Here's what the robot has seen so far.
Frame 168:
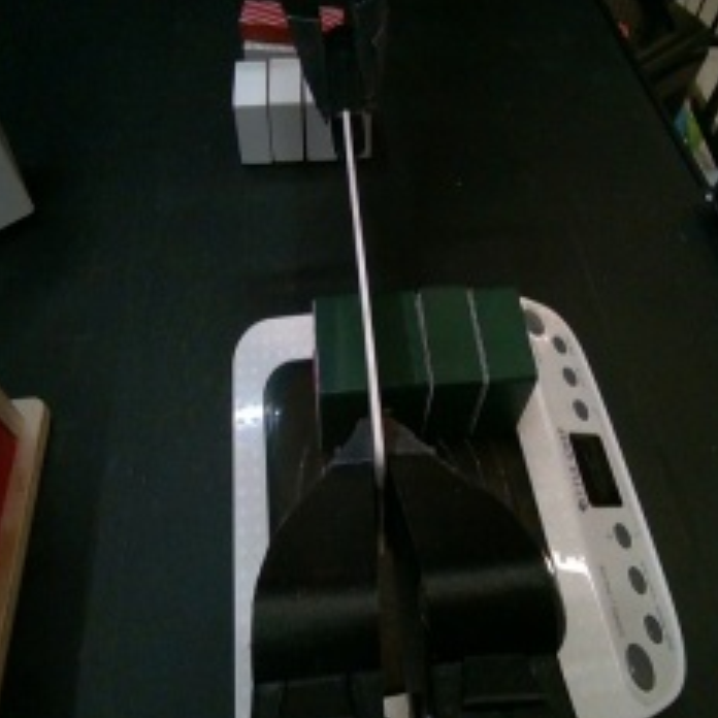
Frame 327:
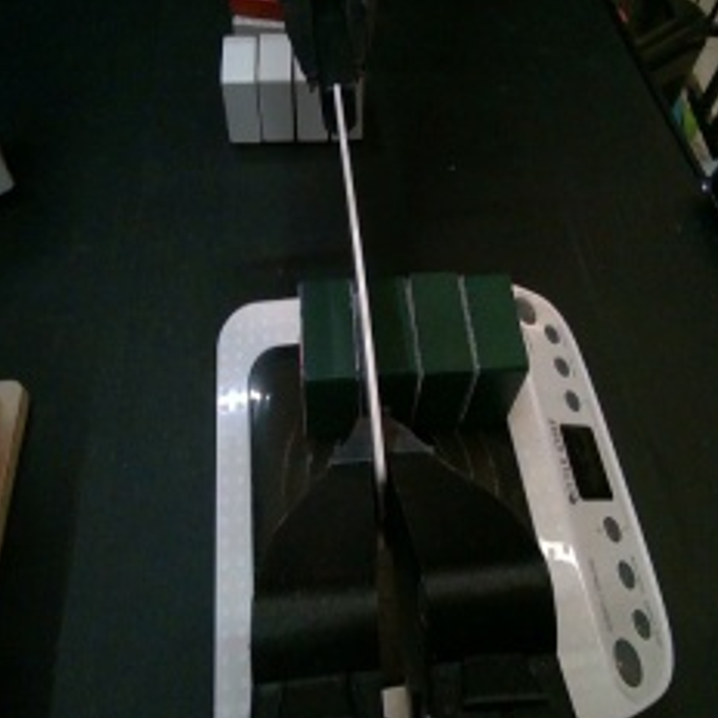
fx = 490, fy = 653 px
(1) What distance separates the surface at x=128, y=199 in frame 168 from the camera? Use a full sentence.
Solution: Looking through the camera, the surface at x=128, y=199 in frame 168 is about 31.4 cm away.
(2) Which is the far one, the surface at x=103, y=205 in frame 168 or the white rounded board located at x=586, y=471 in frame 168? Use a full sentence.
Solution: Of the surface at x=103, y=205 in frame 168 and the white rounded board located at x=586, y=471 in frame 168, the camera is farther from the surface at x=103, y=205 in frame 168.
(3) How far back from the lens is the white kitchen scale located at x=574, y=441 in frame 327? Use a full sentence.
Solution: In camera coordinates, the white kitchen scale located at x=574, y=441 in frame 327 has a depth of 22.2 cm.
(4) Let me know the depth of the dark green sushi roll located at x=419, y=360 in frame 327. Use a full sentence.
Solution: From the lens, the dark green sushi roll located at x=419, y=360 in frame 327 is about 17.8 cm away.
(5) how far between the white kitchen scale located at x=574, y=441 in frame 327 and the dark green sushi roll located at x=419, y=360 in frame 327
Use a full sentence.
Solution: The dark green sushi roll located at x=419, y=360 in frame 327 lies at a distance from the white kitchen scale located at x=574, y=441 in frame 327 of about 9.4 cm.
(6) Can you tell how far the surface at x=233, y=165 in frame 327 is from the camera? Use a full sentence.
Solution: Looking through the camera, the surface at x=233, y=165 in frame 327 is about 31.4 cm away.
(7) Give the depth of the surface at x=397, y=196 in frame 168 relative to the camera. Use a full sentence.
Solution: The range from the camera to the surface at x=397, y=196 in frame 168 is 32.6 cm.
